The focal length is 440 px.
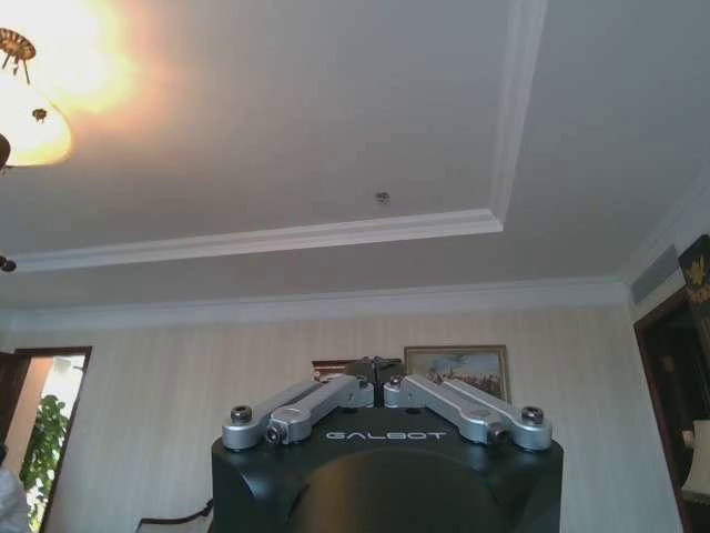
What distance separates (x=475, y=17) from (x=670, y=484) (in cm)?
318.1

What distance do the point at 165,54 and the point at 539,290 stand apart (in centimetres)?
313.0

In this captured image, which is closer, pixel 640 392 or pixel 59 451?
pixel 640 392

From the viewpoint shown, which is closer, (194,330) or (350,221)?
(350,221)

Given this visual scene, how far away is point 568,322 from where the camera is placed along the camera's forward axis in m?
3.431

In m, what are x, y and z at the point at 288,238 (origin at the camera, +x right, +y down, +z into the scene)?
(-0.435, -0.227, 3.110)

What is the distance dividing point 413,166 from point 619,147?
995 mm

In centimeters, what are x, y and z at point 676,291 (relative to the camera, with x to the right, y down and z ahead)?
(203.3, 13.4, 268.0)

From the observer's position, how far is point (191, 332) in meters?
4.163

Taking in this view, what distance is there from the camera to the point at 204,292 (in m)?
3.976

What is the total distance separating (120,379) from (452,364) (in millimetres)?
3108

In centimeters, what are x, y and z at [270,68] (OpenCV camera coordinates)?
(-33.3, -84.3, 180.7)

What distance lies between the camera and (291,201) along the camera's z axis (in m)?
2.768

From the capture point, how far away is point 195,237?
10.641 feet

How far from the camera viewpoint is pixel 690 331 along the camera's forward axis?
9.807 feet

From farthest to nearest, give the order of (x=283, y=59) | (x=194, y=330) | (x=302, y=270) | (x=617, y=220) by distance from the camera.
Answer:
(x=194, y=330) → (x=302, y=270) → (x=617, y=220) → (x=283, y=59)

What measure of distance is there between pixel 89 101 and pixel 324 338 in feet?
8.220

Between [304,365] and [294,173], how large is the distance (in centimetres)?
189.4

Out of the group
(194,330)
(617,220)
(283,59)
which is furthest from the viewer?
(194,330)

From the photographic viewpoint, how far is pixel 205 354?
4.039 metres

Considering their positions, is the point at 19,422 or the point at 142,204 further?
the point at 19,422

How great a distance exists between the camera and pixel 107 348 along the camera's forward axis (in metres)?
4.319

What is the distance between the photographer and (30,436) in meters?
4.493
